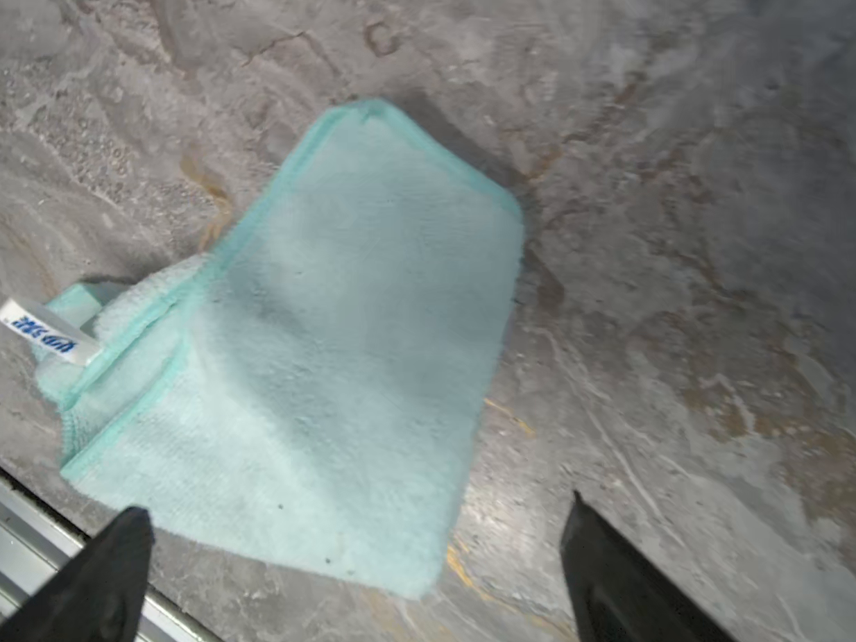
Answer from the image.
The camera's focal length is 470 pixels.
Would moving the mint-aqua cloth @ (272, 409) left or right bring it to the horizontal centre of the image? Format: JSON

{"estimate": "right"}

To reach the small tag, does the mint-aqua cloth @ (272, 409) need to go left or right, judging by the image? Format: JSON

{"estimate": "left"}

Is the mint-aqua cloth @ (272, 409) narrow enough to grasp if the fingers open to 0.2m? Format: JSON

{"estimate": true}

